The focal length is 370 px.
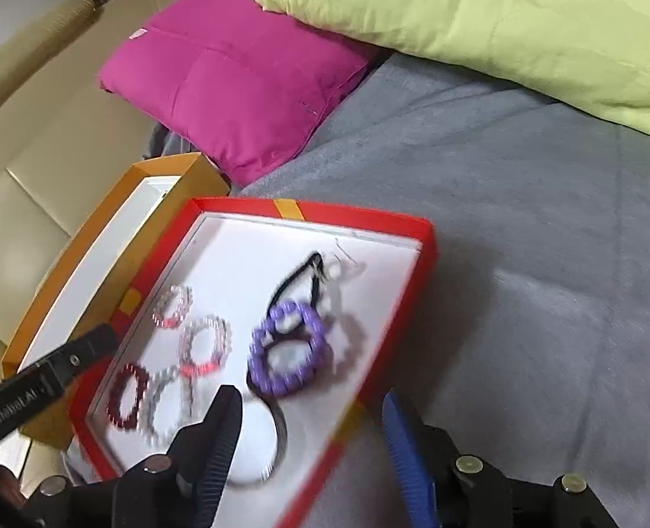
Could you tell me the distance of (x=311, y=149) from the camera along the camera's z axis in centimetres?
39.3

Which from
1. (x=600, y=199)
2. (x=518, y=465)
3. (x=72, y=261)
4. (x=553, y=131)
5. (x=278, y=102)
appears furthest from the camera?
(x=72, y=261)

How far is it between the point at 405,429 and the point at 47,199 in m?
0.601

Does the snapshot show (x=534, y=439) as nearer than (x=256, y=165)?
Yes

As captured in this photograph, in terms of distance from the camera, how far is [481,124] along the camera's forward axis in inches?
12.23

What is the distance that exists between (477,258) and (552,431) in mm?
121

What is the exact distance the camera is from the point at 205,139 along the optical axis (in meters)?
0.396

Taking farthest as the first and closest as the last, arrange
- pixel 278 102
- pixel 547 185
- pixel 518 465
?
1. pixel 278 102
2. pixel 547 185
3. pixel 518 465

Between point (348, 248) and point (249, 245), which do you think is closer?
point (348, 248)

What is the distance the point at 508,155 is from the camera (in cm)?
27.4

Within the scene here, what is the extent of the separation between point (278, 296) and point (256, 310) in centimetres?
3.0

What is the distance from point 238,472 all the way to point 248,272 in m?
0.160

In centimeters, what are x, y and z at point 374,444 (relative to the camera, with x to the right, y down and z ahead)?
(2.7, 9.6, 17.8)

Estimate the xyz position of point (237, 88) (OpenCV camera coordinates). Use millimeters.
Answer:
(-98, -206, 382)

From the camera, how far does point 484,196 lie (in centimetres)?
25.9

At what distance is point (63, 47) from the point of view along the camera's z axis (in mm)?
519

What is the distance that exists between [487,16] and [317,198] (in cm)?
24.8

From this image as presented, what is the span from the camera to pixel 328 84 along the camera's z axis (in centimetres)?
40.8

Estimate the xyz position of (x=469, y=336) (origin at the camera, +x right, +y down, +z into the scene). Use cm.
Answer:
(8.4, 4.0, 19.7)

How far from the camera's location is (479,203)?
0.256 m

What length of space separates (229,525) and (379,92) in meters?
0.437

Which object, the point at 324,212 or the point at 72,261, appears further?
the point at 72,261

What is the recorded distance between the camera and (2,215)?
418 mm
